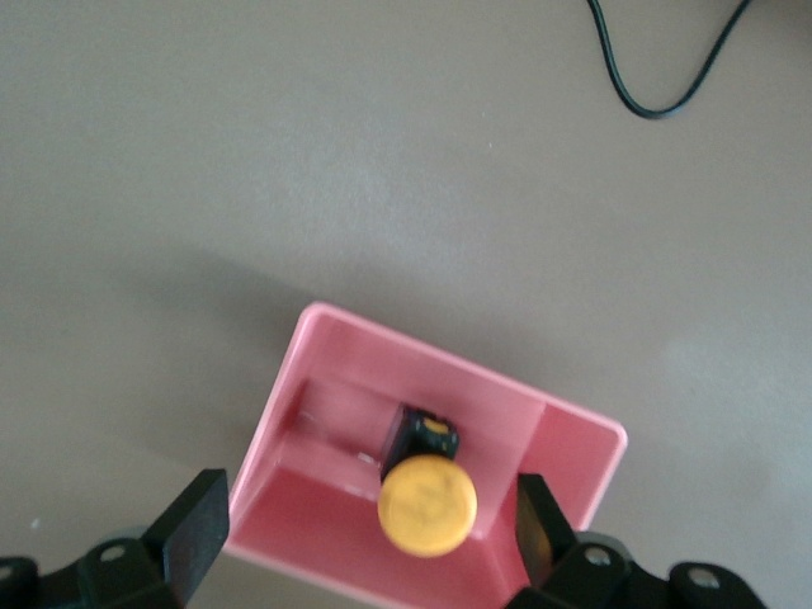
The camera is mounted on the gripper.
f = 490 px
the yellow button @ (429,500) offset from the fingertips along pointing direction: 2.4 centimetres.
